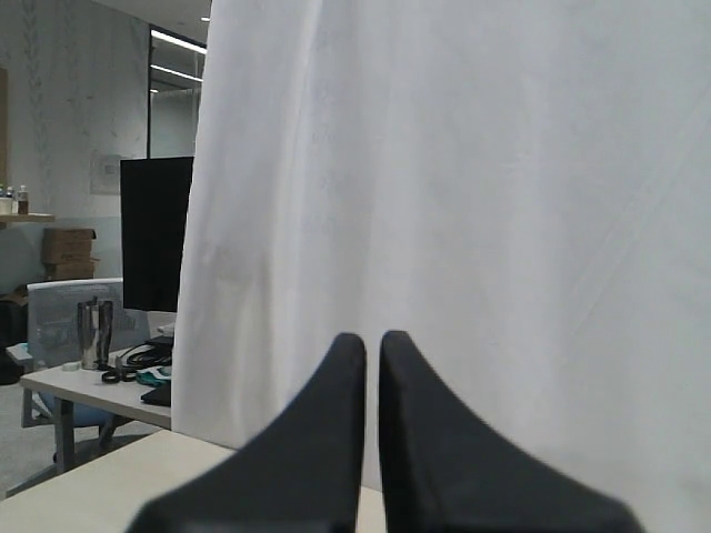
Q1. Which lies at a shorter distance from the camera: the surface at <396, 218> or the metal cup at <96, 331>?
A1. It looks like the surface at <396, 218> is nearer.

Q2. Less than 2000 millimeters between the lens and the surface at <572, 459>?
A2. Yes

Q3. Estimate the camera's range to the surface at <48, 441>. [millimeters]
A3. Close to 2450 millimeters.

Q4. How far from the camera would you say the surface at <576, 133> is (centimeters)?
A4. 70.6 centimeters from the camera.

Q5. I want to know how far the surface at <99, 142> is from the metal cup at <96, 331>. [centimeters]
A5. That's roughly 418.2 centimeters.

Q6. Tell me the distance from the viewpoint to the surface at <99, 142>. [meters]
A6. That's 5.101 meters.

